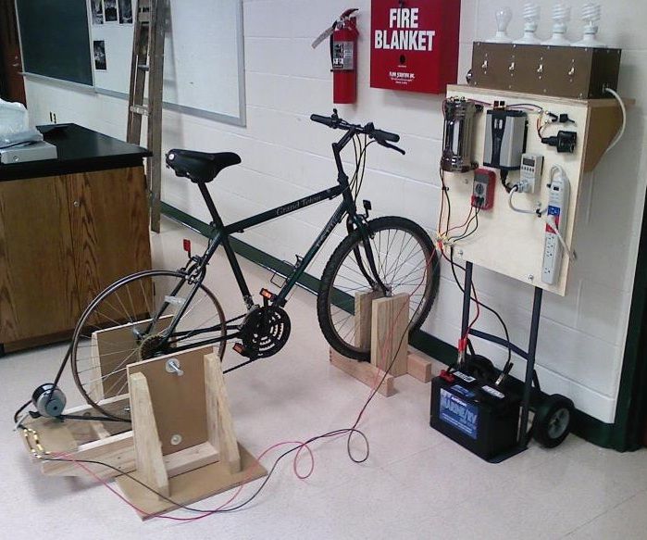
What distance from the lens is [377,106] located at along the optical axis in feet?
11.0

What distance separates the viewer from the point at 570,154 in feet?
6.96

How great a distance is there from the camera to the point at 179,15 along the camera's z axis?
4984 millimetres

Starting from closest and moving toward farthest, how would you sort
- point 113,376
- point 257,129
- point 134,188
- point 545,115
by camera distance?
1. point 545,115
2. point 113,376
3. point 134,188
4. point 257,129

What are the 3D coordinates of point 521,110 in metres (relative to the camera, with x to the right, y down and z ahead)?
(0.63, -0.50, 2.23)

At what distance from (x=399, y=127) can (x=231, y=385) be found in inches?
55.0

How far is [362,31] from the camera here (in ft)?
11.0

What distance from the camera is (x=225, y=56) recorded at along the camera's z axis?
450 centimetres

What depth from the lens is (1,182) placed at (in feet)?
10.2

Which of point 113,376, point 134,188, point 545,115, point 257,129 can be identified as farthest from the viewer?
point 257,129

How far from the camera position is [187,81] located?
16.6ft

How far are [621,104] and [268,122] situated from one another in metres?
2.43

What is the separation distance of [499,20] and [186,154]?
1.20m

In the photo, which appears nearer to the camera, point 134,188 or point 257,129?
point 134,188

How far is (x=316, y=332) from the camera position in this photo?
3.64 meters

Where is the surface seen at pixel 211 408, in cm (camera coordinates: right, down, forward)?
(-39, 48, 243)

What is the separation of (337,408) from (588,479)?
0.98 meters

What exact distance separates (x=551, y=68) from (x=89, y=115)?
558 centimetres

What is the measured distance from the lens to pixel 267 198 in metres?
4.39

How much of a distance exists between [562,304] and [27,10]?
7257 millimetres

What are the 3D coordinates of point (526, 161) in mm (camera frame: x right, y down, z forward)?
(640, -342, 2225)

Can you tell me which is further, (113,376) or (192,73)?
(192,73)

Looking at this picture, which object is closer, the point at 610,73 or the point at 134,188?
the point at 610,73
